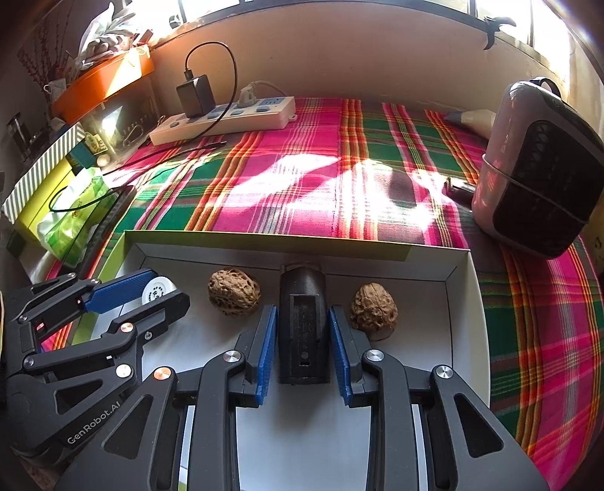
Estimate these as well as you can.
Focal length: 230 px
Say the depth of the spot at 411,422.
46 mm
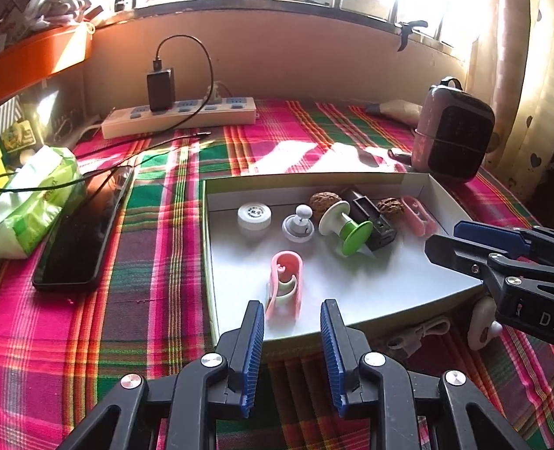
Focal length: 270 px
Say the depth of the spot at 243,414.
64 mm
